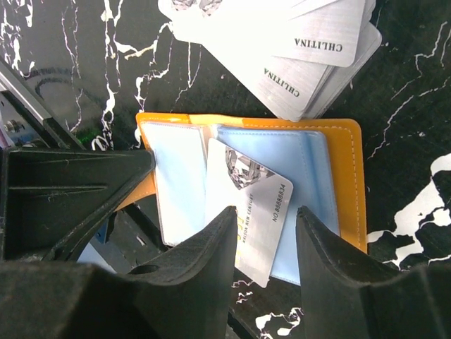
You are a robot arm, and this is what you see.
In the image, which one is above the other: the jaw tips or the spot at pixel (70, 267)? the jaw tips
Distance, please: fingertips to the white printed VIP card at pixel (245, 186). 2.0 centimetres
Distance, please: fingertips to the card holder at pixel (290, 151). 3.3 centimetres
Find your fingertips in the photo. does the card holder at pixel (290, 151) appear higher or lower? higher
